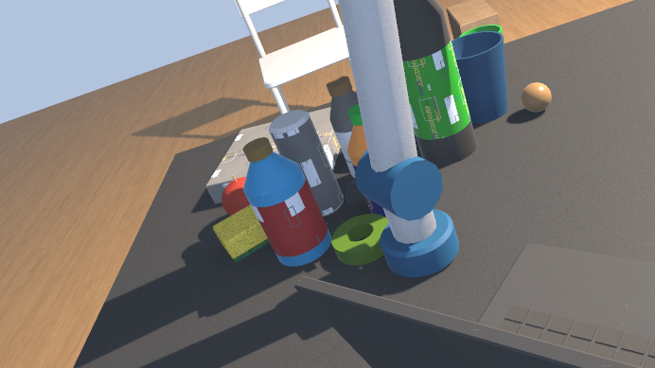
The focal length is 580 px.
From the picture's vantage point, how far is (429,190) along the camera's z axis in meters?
0.546

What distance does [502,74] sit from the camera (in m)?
0.773

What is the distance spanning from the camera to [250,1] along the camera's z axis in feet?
8.464

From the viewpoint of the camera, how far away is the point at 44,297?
2.486m

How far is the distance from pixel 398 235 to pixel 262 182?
16.0 centimetres

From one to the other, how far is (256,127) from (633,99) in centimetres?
58.9

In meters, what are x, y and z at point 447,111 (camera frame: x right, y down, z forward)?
(0.149, -0.090, 0.709)

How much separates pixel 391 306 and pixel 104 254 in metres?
2.571

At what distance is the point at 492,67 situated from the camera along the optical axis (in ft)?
2.482

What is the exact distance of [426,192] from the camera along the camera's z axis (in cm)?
54.6

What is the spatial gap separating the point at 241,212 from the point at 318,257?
14.3 centimetres

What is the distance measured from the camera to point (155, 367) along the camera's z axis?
2.024ft

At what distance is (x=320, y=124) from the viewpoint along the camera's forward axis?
3.006 feet

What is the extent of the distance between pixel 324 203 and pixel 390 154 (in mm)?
219

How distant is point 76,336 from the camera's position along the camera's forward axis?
2.156 meters

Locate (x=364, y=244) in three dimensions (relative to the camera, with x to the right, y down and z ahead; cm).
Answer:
(4.1, 6.7, 63.3)

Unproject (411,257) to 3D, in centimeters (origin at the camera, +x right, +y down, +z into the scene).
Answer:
(8.3, 7.3, 56.7)
